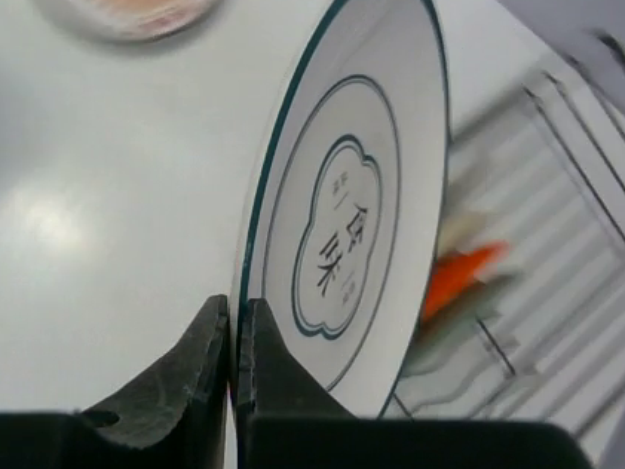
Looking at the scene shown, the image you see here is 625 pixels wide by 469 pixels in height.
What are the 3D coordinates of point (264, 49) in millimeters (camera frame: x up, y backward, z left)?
(169, -532, 44)

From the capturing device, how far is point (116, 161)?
1.569ft

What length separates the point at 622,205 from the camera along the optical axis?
0.64m

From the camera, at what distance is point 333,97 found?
182 millimetres

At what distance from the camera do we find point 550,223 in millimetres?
611

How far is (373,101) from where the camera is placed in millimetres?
207

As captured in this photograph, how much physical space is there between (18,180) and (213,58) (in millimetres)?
197

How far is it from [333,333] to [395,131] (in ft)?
0.27

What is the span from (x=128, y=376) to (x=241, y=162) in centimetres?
20.5

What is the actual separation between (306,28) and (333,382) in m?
0.41

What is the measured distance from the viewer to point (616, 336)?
2.051 feet

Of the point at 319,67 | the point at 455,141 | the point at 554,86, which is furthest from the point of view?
the point at 554,86

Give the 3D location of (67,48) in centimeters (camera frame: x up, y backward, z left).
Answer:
(15.8, -47.5, 20.7)

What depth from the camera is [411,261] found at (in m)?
0.27

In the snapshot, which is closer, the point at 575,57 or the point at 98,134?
the point at 98,134

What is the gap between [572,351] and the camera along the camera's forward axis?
23.80 inches

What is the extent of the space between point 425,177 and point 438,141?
16 mm

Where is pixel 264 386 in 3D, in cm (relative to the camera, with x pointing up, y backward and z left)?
(-2.2, -8.6, 0.7)

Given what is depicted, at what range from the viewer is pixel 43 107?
464 mm

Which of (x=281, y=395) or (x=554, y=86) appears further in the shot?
(x=554, y=86)

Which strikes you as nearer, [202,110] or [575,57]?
[202,110]

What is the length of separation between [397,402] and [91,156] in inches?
13.53

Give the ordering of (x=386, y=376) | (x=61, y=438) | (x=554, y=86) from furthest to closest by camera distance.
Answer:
(x=554, y=86) > (x=386, y=376) > (x=61, y=438)
